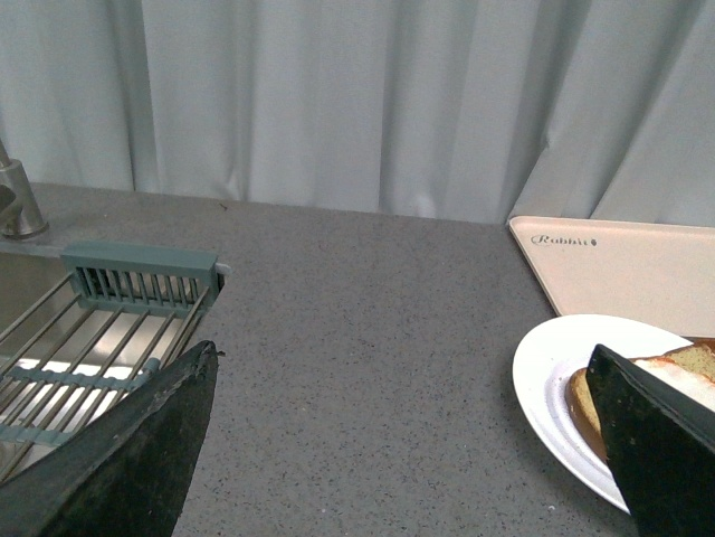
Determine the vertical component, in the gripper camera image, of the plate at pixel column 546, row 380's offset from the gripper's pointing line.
down 214 mm
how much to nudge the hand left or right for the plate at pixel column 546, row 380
right 163 mm
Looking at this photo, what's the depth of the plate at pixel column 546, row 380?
about 401 mm
